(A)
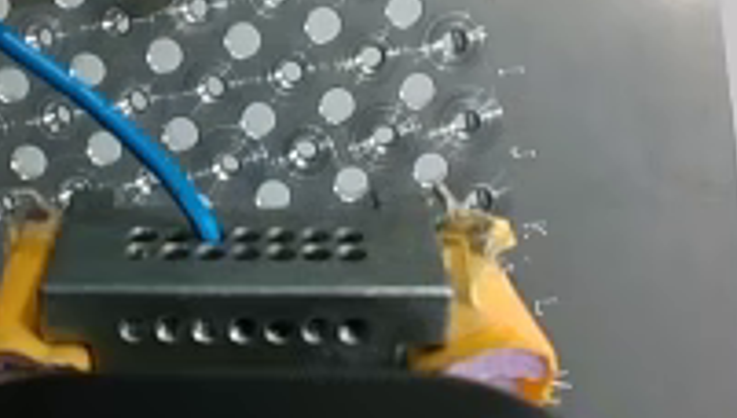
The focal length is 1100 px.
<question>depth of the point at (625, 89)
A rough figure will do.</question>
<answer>~305 mm</answer>
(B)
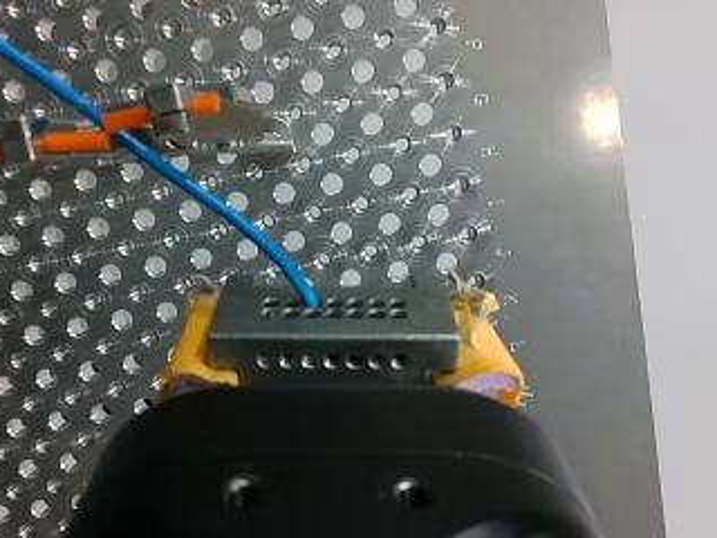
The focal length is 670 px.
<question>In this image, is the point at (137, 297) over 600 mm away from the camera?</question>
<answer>nope</answer>
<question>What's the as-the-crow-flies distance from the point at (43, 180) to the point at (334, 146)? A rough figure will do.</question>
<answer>~126 mm</answer>
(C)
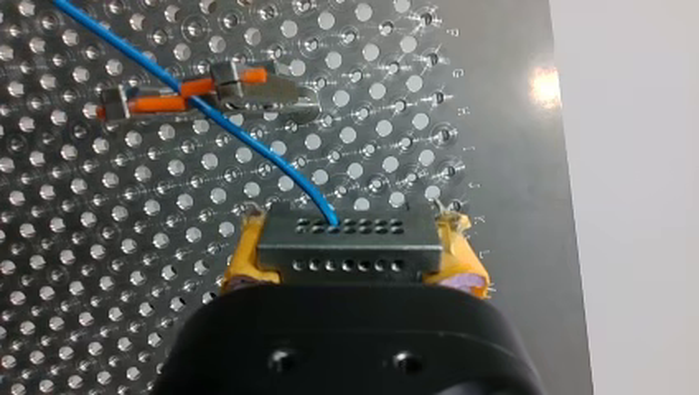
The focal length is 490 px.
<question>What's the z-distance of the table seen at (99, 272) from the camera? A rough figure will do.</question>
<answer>~308 mm</answer>
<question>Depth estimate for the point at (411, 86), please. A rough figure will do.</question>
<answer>~290 mm</answer>
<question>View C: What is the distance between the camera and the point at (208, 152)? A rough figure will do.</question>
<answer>~292 mm</answer>
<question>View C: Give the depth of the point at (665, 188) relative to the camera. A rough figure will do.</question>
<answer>~309 mm</answer>
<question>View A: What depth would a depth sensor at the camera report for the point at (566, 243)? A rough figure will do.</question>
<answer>~313 mm</answer>
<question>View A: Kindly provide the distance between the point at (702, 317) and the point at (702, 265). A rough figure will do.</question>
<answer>~15 mm</answer>
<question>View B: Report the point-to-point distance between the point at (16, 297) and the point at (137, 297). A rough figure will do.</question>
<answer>~54 mm</answer>
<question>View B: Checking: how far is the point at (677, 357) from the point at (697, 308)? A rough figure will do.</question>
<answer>~25 mm</answer>
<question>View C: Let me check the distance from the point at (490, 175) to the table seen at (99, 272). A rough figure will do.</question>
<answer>~246 mm</answer>
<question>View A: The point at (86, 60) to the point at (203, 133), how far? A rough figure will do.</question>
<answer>~38 mm</answer>
